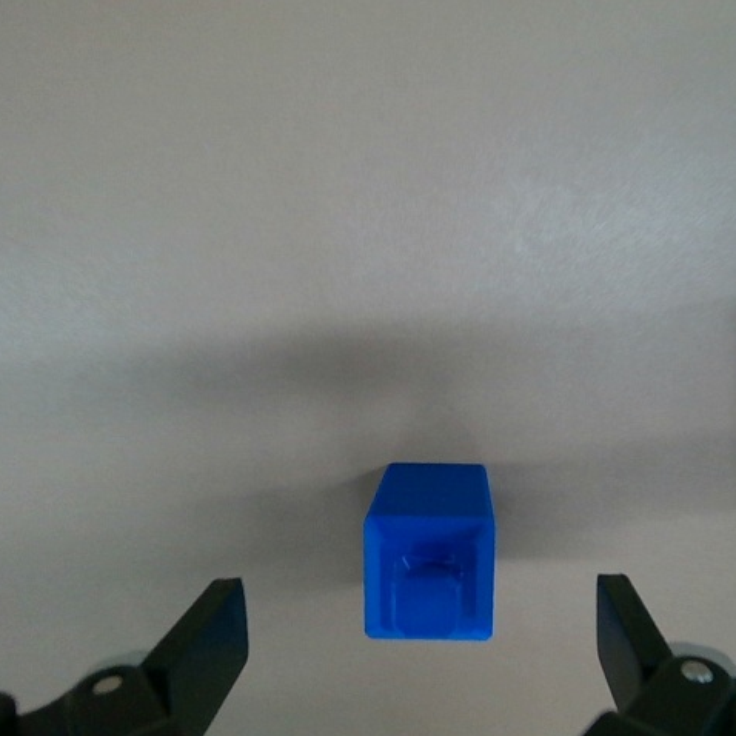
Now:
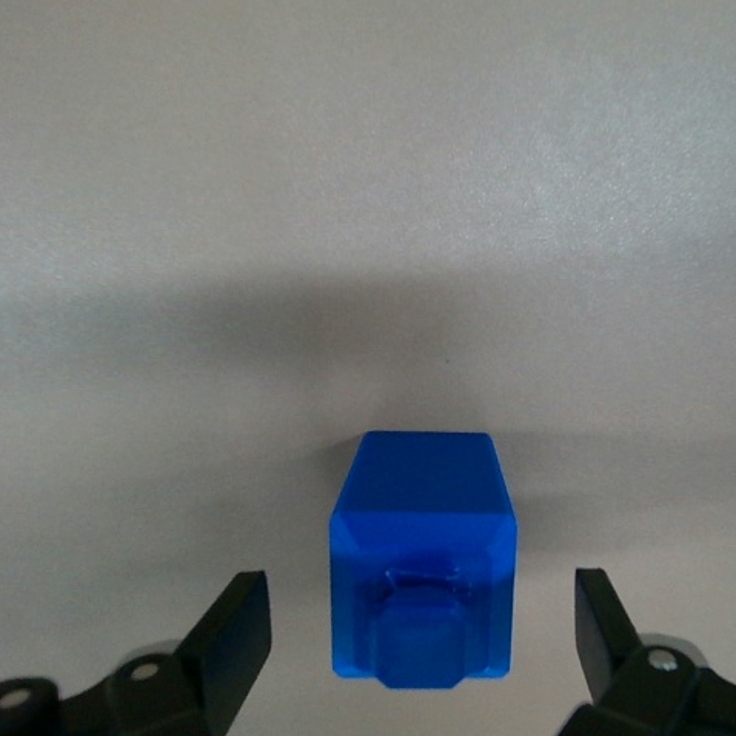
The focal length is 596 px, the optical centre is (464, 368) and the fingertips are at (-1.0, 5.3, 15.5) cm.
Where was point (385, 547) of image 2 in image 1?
[403, 539]
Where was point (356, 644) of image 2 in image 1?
[381, 610]
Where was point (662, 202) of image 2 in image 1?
[612, 287]
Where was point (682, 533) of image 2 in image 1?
[638, 543]
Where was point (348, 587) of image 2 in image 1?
[377, 568]
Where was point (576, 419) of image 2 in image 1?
[551, 453]
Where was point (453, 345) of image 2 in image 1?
[455, 397]
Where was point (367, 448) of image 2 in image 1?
[390, 475]
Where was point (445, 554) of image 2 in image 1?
[444, 544]
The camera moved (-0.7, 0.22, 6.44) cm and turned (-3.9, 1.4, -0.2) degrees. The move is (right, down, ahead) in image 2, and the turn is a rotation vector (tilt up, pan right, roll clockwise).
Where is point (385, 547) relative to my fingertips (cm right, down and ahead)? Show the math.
In image 1: (403, 539)
Lens distortion: small
Without the rotation = (403, 539) rotated by (3.9, -1.4, 0.2) degrees = (389, 496)
Shift in y = 496 − 547 = -51 px
Pixels from centre = 496 − 368 = 128 px
Depth = (focal length × move down − pixels from centre × move ahead) / shift = (596 × 0.22 − 128 × 6.44) / (-51) = (131.12 − 824.32) / (-51) = -693.2 / (-51) = 13.6 cm
Right of the camera = (x − centre x) × depth / focal length = (385 − 464) × 13.6 / 596 = -1.8 cm
Down from the camera = (y − centre y) × depth / focal length = (547 − 368) × 13.6 / 596 = 4.1 cm
Offset = (right, down, depth) − fingertips = (-1.8, 4.1, 13.6) − (-1.0, 5.3, 15.5) = (-0.8, -1.2, -1.9) cm
Between the fingers? maybe
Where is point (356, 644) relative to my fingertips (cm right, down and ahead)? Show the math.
In image 1: (381, 610)
Lens distortion: small
Without the rotation = (381, 610) rotated by (3.9, -1.4, 0.2) degrees = (368, 564)
Shift in y = 564 − 644 = -80 px
Pixels from centre = 564 − 368 = 196 px
Depth = (focal length × move down − pixels from centre × move ahead) / shift = (596 × 0.22 − 196 × 6.44) / (-80) = (131.12 − 1262.24) / (-80) = -1131.12 / (-80) = 14.1 cm
Right of the camera = (x − centre x) × depth / focal length = (356 − 464) × 14.1 / 596 = -2.6 cm
Down from the camera = (y − centre y) × depth / focal length = (644 − 368) × 14.1 / 596 = 6.5 cm
Offset = (right, down, depth) − fingertips = (-2.6, 6.5, 14.1) − (-1.0, 5.3, 15.5) = (-1.6, 1.2, -1.4) cm
Between the fingers? maybe
